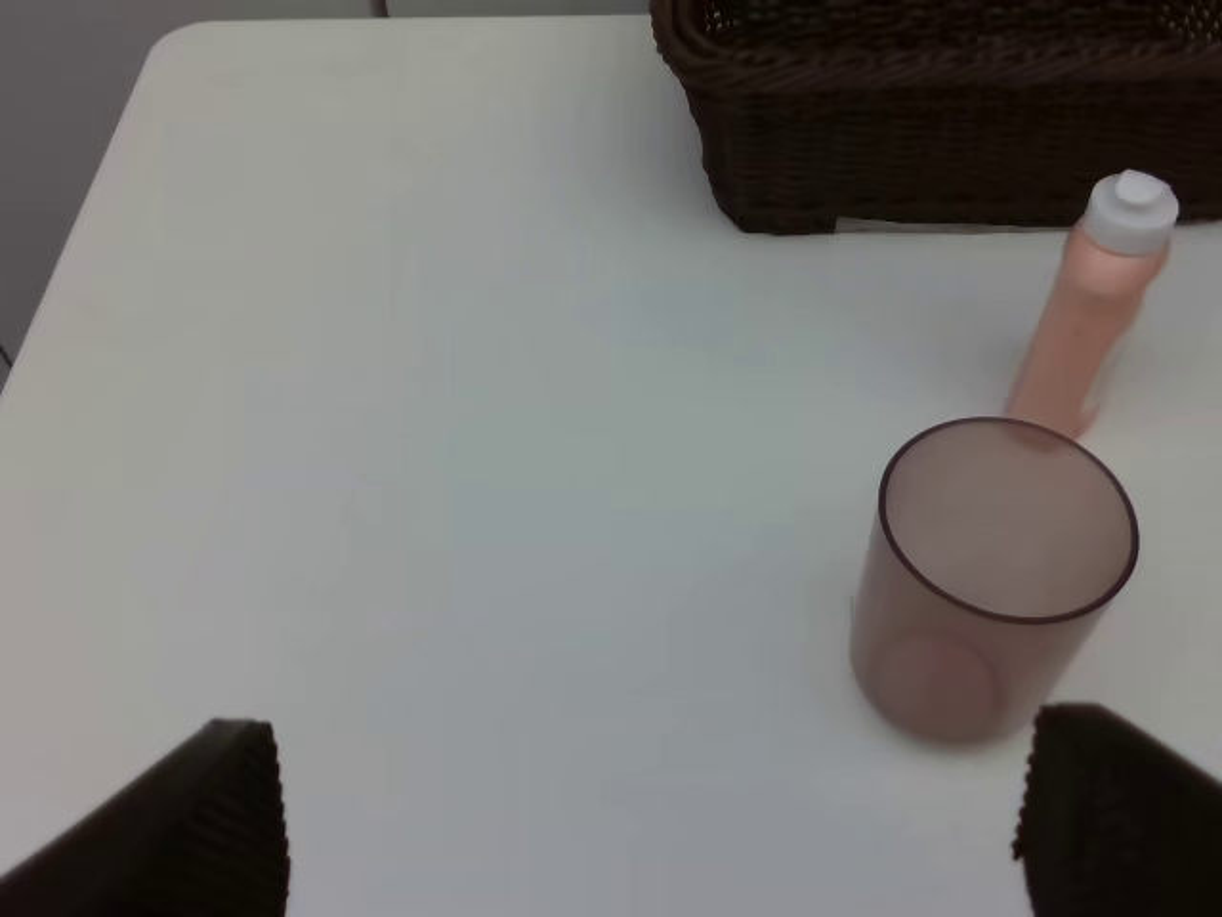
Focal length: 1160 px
The translucent mauve cup — real length? I'd guess 10.3cm.
Let's figure out how wide the translucent mauve cup is. It's about 6.5cm across.
Figure out whether the pink bottle or the dark basket is nearer the camera. That's the pink bottle.
How far apart are the dark basket seen at column 867, row 109 and the translucent mauve cup seen at column 1003, row 543 in real space, point to point? Somewhere around 19.9cm.
